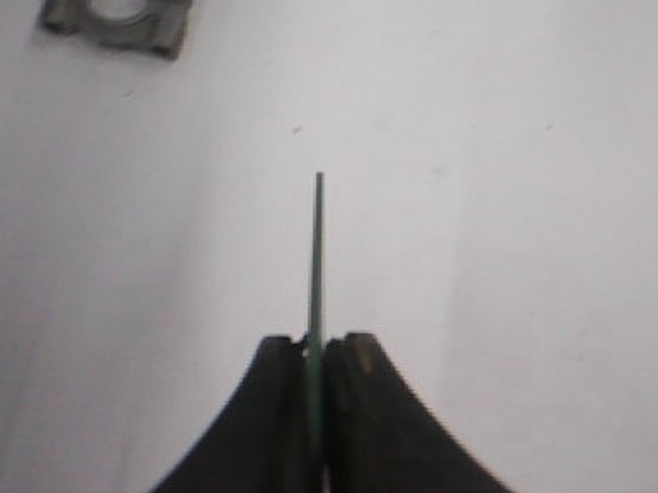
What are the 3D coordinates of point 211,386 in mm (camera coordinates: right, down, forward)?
(-40, 47, 284)

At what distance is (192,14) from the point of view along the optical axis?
0.32 meters

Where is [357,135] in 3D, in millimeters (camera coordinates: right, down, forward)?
(11, -42, 315)

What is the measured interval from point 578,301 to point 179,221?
14.7 cm

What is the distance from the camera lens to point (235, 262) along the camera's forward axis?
0.30m

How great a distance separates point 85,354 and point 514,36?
0.20m

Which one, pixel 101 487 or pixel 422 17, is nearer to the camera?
pixel 101 487

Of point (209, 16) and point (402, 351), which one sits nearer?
point (402, 351)

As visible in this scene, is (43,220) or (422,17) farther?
(422,17)

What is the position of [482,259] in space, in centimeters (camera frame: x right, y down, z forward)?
(5.6, 0.5, 30.6)

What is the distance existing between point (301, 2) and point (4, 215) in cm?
14.0

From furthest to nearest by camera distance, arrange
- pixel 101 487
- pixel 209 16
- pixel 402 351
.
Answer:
1. pixel 209 16
2. pixel 402 351
3. pixel 101 487

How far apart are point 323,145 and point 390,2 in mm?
69

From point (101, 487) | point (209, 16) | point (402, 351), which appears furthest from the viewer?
point (209, 16)

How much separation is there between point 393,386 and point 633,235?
0.767 feet

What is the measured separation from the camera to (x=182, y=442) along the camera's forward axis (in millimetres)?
278

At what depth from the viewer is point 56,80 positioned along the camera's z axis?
0.31 meters

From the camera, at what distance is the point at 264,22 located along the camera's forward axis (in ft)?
1.07

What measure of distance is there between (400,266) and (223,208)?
6.7 centimetres

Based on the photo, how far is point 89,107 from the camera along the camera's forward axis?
0.31m

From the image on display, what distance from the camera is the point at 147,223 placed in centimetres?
29.8

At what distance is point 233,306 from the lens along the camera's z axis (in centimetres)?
29.2

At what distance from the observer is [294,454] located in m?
0.09
